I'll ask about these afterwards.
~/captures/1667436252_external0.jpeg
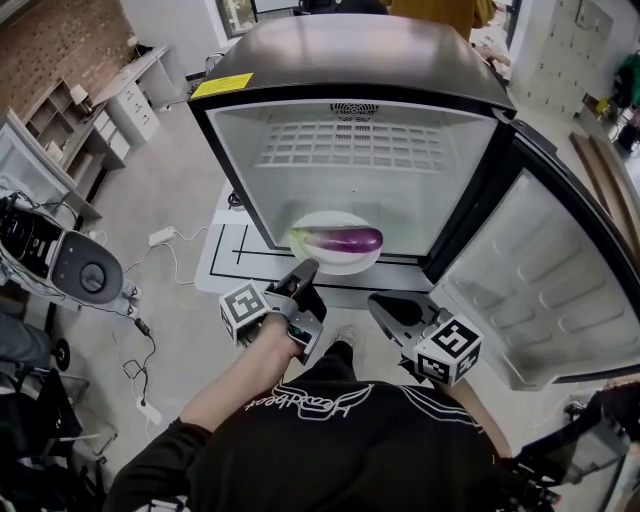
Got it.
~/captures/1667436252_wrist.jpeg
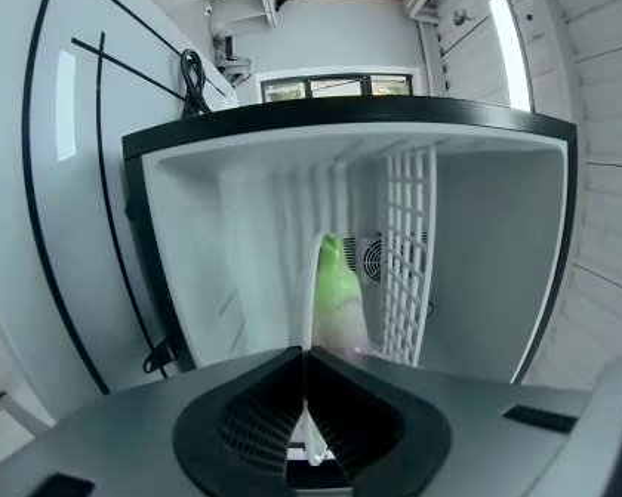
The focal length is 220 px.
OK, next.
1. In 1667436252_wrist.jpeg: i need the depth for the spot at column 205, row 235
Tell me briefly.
Close to 24.7 cm.
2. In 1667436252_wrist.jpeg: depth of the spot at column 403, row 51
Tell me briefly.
It's 234.7 cm away.
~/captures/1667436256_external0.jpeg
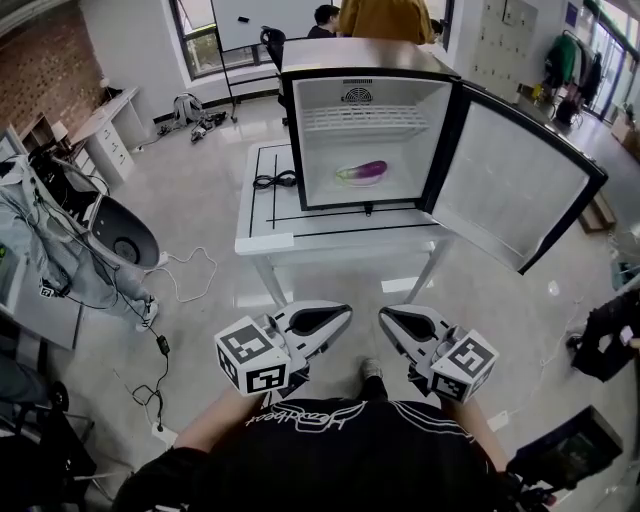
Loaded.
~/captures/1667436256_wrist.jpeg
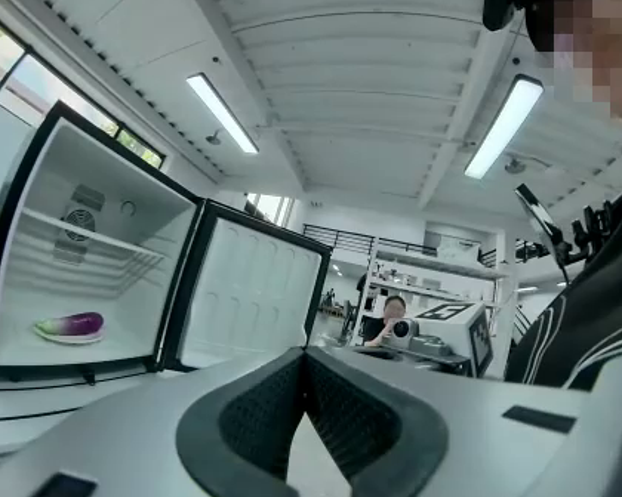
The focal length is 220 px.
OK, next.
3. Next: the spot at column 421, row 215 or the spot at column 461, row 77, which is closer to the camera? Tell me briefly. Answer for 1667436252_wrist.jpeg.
The spot at column 421, row 215 is closer to the camera.
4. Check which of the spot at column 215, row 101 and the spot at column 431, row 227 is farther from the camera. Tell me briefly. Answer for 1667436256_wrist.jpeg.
My answer is the spot at column 431, row 227.
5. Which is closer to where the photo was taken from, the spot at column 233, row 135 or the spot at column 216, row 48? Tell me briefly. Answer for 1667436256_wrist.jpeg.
The spot at column 216, row 48 is closest.
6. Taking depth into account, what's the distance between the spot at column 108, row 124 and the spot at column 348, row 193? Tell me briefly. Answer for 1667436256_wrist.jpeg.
roughly 394.3 cm
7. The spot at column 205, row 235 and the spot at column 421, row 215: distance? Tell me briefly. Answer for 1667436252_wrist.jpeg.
It's about 25.6 cm.
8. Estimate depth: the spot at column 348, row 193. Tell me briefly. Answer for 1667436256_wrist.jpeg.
It's about 377.8 cm away.
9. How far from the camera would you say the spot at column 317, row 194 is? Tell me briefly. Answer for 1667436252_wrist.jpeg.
Somewhere near 38.0 cm.
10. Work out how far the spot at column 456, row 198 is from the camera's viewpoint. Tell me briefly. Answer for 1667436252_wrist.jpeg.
Its depth is about 36.4 cm.
